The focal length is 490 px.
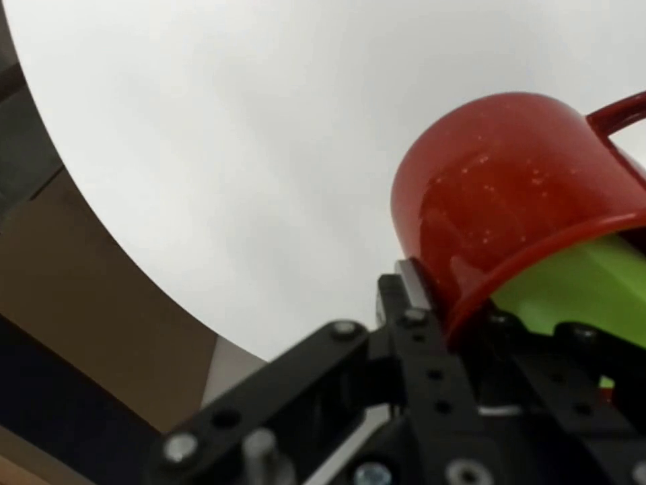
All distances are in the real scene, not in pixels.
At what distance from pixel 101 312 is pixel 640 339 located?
3.468 feet

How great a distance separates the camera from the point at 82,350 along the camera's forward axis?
94.7cm

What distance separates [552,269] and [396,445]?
78 mm

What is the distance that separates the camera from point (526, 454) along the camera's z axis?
86 millimetres

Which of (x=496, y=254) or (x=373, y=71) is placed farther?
(x=373, y=71)

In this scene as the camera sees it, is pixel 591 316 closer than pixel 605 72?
Yes

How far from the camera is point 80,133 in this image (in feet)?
1.441

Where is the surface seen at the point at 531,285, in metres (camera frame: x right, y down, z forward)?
(0.060, 0.012, 0.140)

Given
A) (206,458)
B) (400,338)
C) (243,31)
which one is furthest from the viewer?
(243,31)

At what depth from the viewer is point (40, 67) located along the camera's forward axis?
1.346 feet

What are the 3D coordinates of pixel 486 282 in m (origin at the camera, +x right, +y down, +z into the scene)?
(0.041, 0.010, 0.123)

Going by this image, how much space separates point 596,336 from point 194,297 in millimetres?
467

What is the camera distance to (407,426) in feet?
0.295

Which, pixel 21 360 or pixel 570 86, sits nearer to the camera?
pixel 570 86

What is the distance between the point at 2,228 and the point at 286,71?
0.758m

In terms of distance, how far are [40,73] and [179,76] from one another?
0.379 ft

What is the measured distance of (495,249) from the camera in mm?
126

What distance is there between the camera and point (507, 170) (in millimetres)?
139

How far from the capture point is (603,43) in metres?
0.380

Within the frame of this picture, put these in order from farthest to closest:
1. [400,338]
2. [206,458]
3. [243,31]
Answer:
[243,31]
[400,338]
[206,458]

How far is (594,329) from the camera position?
11.9 centimetres

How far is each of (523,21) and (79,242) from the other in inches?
38.35

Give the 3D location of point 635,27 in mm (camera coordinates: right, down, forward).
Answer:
(240, -164, 374)
